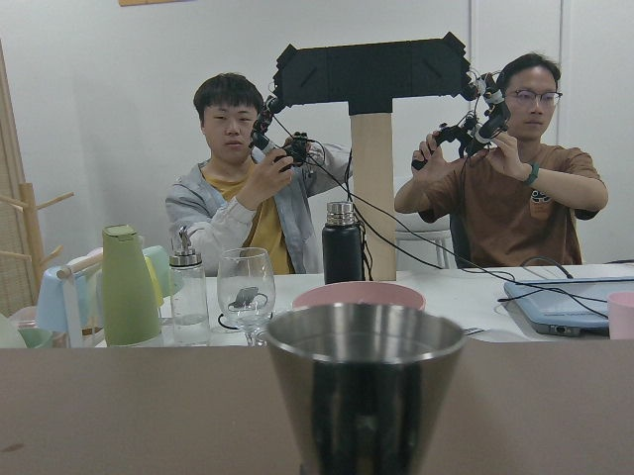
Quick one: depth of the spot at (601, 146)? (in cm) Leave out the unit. 230.9
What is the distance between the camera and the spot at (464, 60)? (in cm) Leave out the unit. 101.4
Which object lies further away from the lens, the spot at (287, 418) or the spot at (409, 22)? spot at (409, 22)
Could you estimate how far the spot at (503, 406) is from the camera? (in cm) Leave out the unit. 38.0
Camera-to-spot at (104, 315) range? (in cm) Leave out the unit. 59.9
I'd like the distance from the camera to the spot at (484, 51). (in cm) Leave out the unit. 224.8
